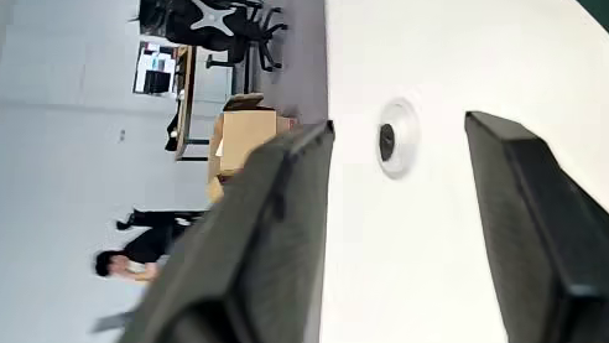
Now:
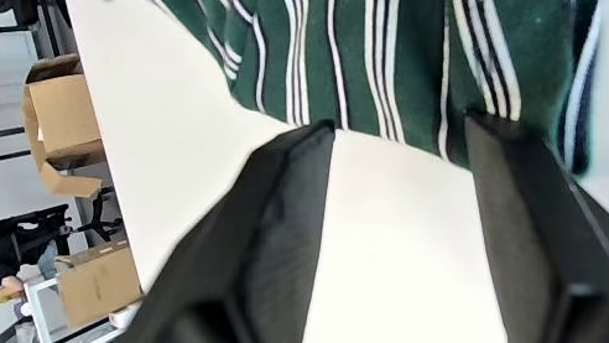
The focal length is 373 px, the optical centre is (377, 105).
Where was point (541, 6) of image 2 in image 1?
out of view
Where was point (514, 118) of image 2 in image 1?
out of view
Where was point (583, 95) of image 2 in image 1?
out of view
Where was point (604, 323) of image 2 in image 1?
on the gripper
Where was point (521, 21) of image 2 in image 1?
out of view
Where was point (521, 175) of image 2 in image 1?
on the gripper
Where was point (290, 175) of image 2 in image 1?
on the gripper
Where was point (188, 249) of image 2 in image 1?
on the gripper
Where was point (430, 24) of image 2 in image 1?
out of view
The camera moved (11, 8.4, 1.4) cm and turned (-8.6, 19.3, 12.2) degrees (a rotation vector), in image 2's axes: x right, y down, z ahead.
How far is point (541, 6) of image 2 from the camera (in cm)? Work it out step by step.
Same point in image 1: out of view, so can't triangulate
Estimated depth ≈ 8.0 cm
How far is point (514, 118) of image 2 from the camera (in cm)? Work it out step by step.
Same point in image 1: out of view, so can't triangulate
Estimated depth ≈ 8.8 cm
